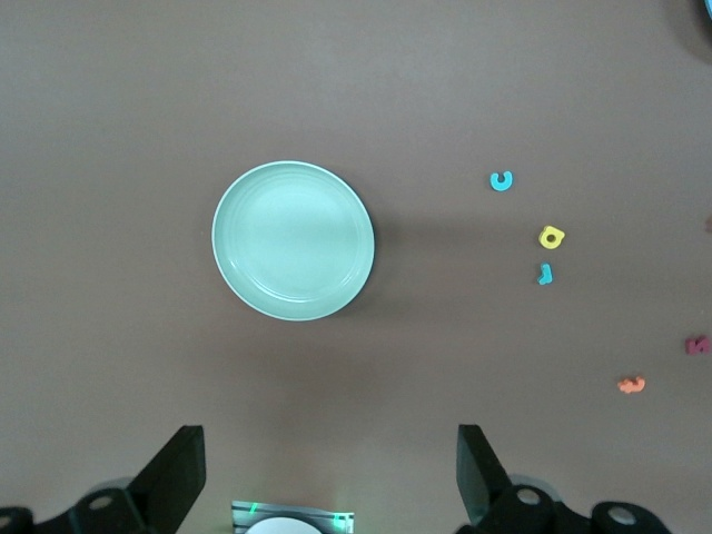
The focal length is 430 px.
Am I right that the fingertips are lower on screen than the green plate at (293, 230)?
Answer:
yes
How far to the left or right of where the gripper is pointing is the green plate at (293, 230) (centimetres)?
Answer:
left 7.2
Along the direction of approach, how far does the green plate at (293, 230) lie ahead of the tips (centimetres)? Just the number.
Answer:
37.9
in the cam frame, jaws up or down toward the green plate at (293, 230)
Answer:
up
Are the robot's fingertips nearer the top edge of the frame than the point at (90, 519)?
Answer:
yes
